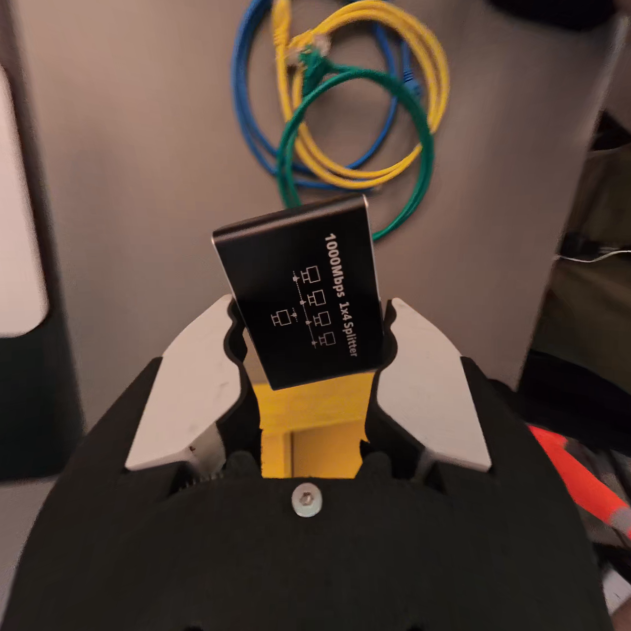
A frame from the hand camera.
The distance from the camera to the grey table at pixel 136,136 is 9.1 inches.
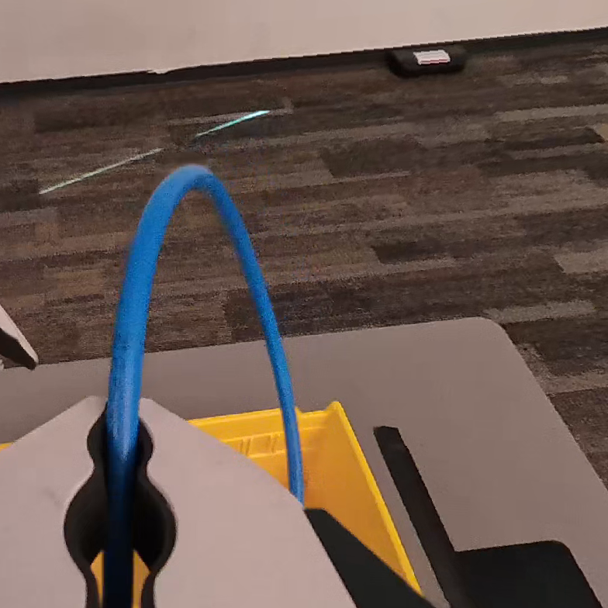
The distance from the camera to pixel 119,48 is 102.9 inches.
